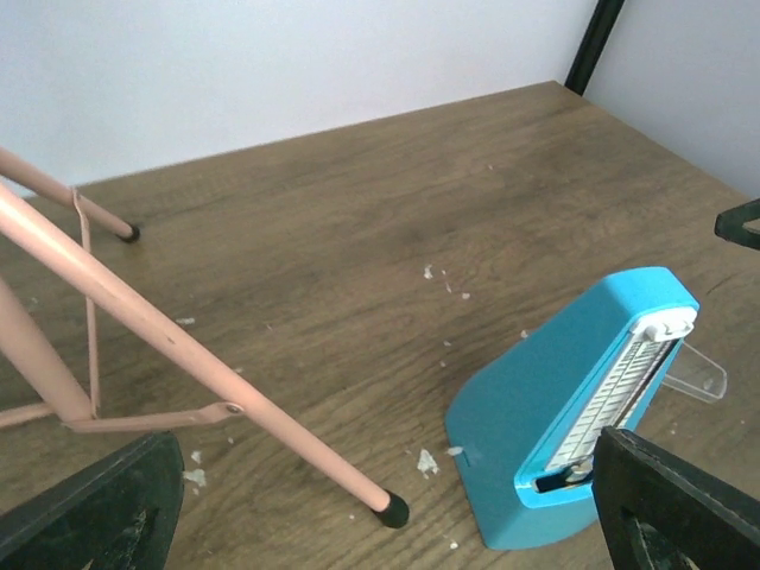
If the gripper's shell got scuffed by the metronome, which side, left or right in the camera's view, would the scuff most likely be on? Right
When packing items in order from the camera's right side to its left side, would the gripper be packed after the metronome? Yes
